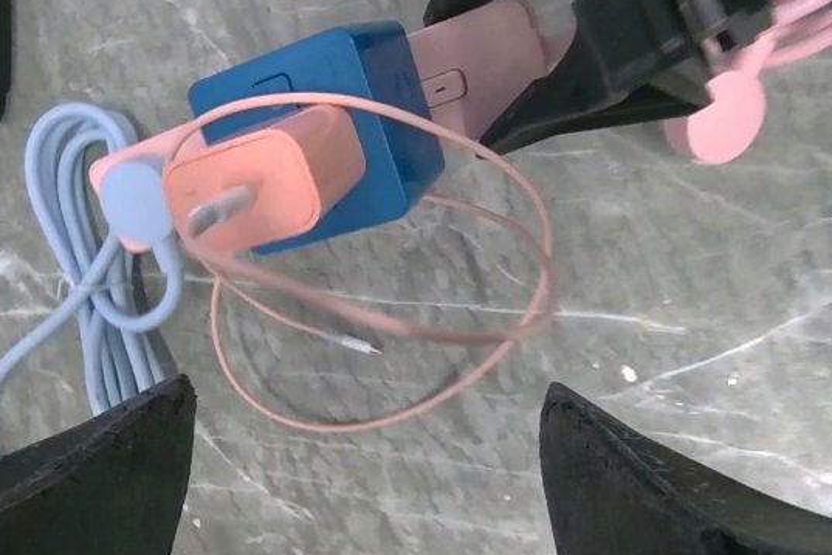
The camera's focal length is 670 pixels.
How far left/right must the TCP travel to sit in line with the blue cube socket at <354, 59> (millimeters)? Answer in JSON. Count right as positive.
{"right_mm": -7}
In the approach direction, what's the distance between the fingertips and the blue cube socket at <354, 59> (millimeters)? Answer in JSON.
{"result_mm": 98}
